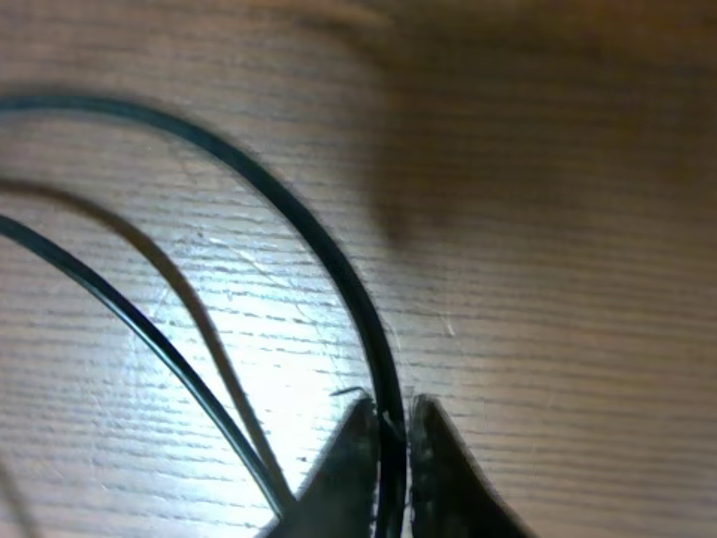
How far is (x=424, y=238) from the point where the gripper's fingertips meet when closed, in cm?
6.1

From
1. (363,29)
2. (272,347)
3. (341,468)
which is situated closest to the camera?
(341,468)

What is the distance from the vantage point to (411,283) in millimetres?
140

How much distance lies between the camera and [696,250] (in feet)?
0.444

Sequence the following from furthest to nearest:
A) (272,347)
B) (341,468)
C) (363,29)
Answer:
(272,347) > (363,29) > (341,468)

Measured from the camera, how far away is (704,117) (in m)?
0.125

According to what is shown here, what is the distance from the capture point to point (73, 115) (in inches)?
5.09

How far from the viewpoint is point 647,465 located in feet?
0.509

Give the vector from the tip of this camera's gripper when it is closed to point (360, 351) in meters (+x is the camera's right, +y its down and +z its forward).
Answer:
(-0.004, -0.010, 0.051)

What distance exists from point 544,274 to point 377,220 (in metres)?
0.051

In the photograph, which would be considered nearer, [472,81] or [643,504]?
[472,81]

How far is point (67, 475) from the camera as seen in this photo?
0.159 metres

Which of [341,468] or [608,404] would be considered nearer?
[341,468]

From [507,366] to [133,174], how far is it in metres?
0.120

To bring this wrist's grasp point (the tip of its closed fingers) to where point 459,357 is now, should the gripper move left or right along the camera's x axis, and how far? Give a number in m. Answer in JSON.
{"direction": "right", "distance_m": 0.026}

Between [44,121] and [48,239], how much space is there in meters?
0.032

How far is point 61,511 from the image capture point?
163 mm

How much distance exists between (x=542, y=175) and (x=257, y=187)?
7.8 centimetres

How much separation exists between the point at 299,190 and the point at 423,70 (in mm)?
45

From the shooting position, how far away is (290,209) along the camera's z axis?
135mm

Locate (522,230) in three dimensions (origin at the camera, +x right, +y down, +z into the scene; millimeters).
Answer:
(46, -11, 135)

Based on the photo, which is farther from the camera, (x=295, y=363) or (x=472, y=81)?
(x=295, y=363)

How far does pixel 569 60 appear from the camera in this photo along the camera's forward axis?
0.123 metres

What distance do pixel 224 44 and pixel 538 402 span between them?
5.37 inches

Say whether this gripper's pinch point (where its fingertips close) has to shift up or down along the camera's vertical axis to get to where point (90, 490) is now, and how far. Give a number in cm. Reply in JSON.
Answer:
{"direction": "down", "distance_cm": 3.7}

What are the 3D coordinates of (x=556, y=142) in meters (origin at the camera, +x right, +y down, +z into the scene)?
(0.054, -0.034, 0.128)

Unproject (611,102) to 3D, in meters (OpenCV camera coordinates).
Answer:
(0.068, -0.045, 0.125)
